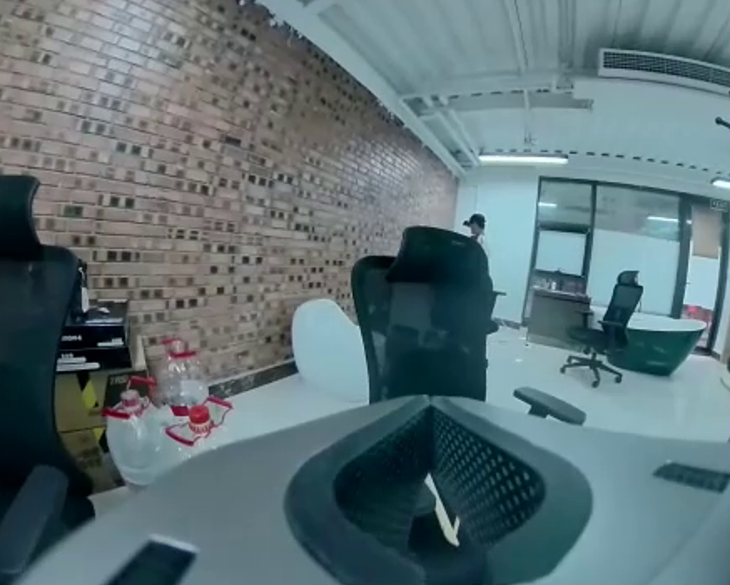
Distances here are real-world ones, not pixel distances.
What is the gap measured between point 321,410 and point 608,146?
5747 millimetres

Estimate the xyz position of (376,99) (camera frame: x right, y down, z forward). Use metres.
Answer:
(0.030, -2.347, 2.629)

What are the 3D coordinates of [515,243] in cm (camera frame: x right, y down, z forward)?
(322.5, -104.8, 477.2)

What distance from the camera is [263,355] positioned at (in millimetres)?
2213

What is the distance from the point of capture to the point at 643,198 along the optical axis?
303.1 centimetres

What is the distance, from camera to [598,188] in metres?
3.646

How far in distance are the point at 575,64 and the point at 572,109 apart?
2.121 feet

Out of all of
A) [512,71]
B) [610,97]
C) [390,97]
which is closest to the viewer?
[610,97]

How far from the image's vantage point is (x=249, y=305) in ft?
6.733

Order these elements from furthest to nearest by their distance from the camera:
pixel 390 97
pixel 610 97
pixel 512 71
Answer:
pixel 390 97
pixel 512 71
pixel 610 97

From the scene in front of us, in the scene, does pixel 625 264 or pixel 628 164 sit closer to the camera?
pixel 628 164

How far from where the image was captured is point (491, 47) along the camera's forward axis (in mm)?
1762

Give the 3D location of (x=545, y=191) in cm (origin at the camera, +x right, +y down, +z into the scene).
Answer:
(391.9, -223.7, 439.0)

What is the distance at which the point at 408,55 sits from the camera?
7.517ft

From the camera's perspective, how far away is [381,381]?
0.865m

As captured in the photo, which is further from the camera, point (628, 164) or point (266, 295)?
point (628, 164)

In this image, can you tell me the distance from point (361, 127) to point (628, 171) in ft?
16.677

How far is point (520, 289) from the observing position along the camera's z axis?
4.768 metres

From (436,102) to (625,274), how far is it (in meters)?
3.502

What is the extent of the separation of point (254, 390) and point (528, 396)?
2058 millimetres

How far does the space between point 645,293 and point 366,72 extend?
6377mm

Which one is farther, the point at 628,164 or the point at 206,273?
the point at 628,164

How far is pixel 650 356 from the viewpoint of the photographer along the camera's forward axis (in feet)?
6.954
